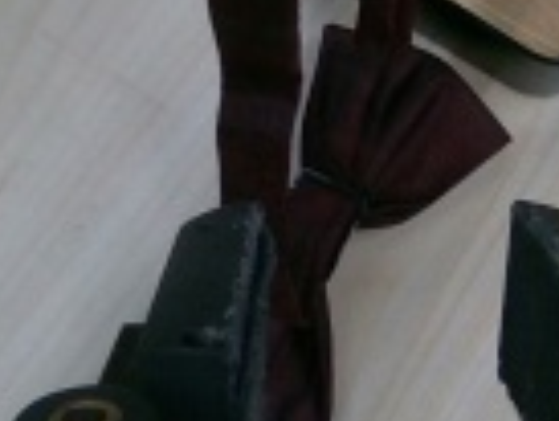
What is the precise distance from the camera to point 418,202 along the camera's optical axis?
24.1 centimetres

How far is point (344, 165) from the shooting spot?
0.219 metres

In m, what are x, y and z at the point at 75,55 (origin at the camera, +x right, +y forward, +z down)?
(-0.059, 0.259, -0.045)

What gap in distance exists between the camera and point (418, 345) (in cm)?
24.0

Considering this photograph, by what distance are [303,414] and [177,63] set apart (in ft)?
0.344

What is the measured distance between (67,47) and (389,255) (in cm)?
11.1

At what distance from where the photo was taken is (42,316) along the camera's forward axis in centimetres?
24.7

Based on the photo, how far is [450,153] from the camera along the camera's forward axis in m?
0.240

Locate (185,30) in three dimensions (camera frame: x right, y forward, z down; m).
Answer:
(-0.027, 0.258, -0.052)

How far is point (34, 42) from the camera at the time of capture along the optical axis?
260mm

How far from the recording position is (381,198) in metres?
0.239

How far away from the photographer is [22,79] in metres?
0.259
